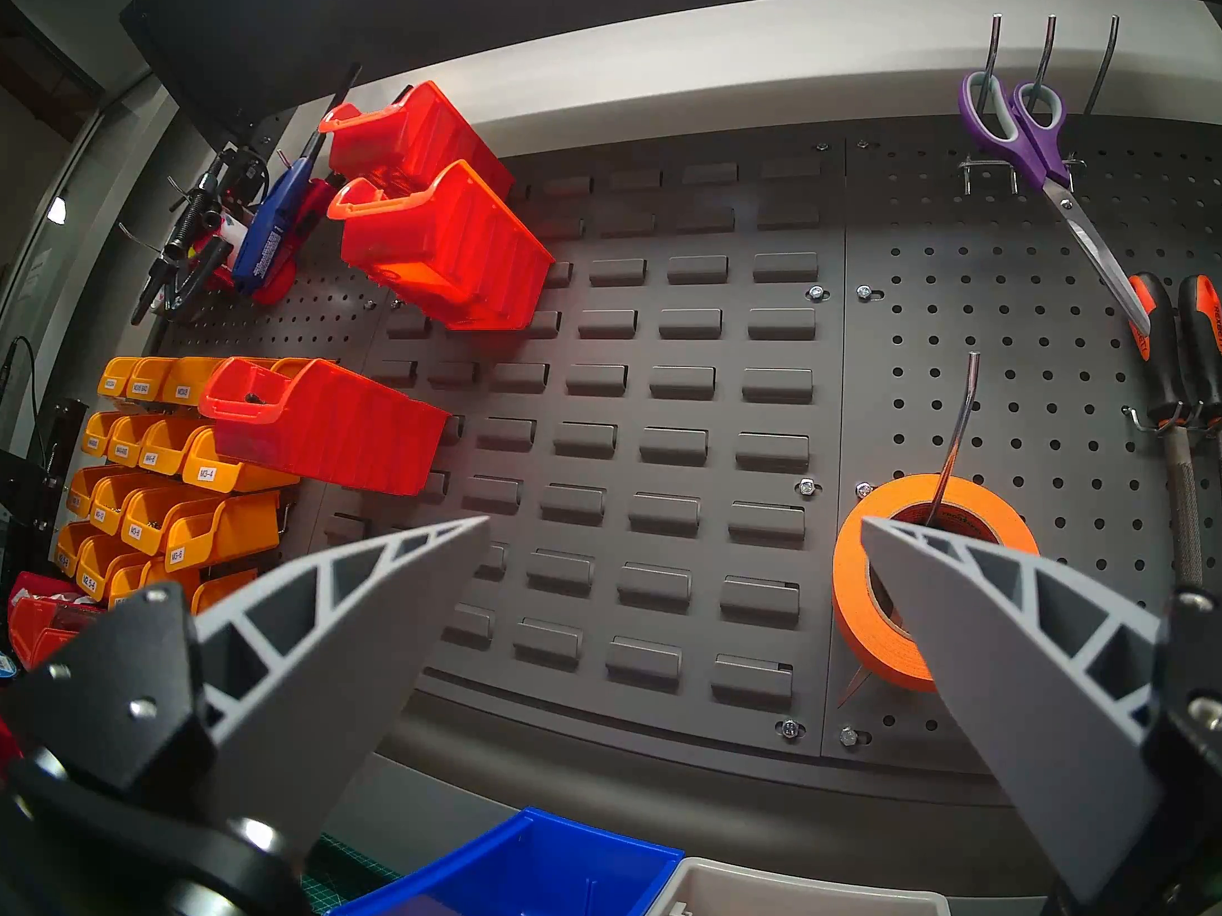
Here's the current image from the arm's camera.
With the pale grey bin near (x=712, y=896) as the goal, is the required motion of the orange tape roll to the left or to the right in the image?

left

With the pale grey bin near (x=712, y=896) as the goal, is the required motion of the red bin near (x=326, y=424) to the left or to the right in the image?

right

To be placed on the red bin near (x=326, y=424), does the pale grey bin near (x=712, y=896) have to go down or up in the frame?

up

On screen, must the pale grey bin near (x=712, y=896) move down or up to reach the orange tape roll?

up

